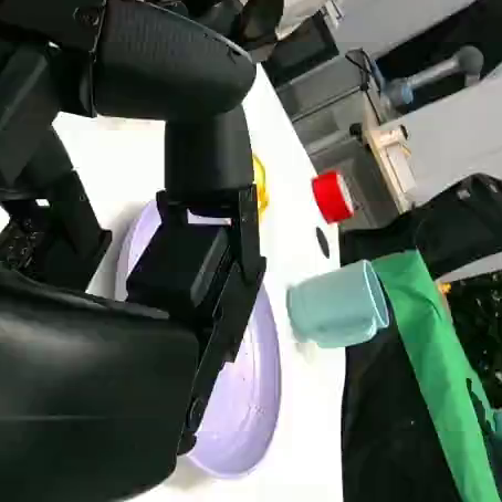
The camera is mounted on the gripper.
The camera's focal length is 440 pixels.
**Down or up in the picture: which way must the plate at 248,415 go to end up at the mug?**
Up

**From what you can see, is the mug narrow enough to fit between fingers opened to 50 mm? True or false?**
False

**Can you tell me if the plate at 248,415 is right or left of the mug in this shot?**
Left

